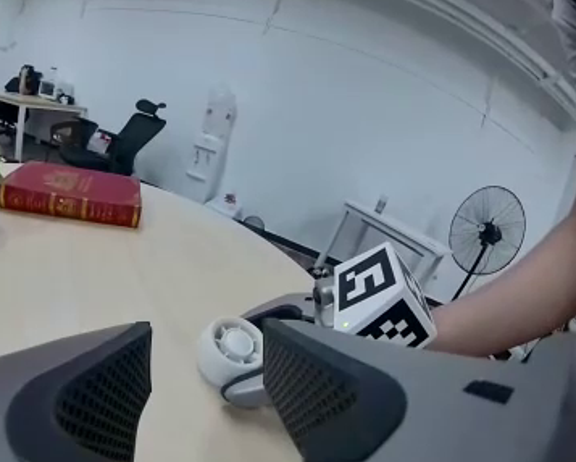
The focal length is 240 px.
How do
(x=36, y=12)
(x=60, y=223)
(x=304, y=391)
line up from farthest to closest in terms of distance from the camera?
1. (x=36, y=12)
2. (x=60, y=223)
3. (x=304, y=391)

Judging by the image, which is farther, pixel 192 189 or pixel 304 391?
pixel 192 189

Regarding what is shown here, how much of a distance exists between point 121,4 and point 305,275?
144.29 inches

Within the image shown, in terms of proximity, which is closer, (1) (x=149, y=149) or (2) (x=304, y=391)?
(2) (x=304, y=391)

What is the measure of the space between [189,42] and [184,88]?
1.732 ft

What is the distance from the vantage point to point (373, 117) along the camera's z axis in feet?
7.748

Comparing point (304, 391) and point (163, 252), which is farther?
point (163, 252)

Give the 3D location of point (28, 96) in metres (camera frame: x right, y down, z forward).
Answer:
(-3.214, -1.732, 1.639)

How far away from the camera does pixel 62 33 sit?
172.6cm

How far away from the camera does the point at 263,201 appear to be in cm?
260.8

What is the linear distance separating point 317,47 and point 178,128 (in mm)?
1706

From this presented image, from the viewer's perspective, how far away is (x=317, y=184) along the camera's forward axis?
8.388 feet

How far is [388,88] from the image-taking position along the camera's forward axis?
227.8 centimetres

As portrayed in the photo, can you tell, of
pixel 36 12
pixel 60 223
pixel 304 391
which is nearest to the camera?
pixel 304 391

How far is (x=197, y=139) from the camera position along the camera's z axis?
2113mm

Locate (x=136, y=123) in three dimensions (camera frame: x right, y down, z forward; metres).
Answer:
(-1.335, -0.985, 1.773)

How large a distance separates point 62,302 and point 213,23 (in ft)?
9.636

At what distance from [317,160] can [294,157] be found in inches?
9.07

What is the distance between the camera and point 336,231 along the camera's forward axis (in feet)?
7.221

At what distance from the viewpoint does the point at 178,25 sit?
1.935 m

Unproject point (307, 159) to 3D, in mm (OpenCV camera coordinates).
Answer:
(216, -719, 2472)

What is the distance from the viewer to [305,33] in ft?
6.817

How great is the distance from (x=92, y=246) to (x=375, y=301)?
388mm
